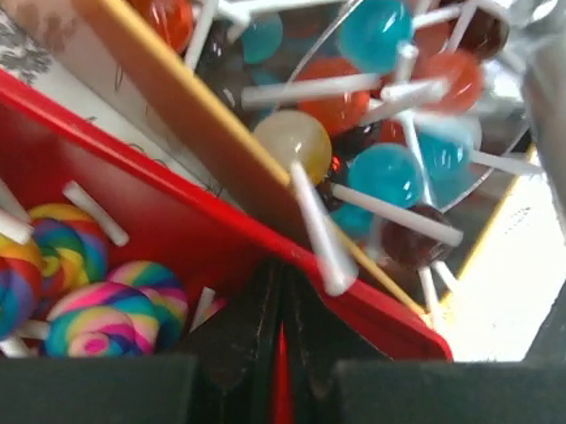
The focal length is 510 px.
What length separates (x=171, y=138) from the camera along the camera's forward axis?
11.4 cm

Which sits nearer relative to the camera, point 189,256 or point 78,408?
point 78,408

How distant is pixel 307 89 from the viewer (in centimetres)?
11.4

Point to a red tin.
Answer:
(172, 218)

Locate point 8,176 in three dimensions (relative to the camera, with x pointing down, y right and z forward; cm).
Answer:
(-0.7, -5.5, 10.2)

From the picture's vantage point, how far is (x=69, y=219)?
0.351ft

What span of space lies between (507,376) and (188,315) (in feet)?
0.35

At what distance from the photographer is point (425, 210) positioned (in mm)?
117

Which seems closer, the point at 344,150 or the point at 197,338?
the point at 197,338

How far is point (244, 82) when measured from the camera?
0.394 ft

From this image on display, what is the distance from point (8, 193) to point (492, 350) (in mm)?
252

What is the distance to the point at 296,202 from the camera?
108 mm

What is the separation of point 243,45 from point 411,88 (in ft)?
0.13

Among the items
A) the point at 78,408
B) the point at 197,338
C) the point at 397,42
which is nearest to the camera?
the point at 78,408

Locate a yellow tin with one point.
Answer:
(159, 68)

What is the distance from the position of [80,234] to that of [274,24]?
0.06m

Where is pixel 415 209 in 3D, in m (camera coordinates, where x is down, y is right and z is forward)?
(-0.001, 0.030, 0.116)

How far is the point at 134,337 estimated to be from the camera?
110 millimetres

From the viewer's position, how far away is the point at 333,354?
0.266ft
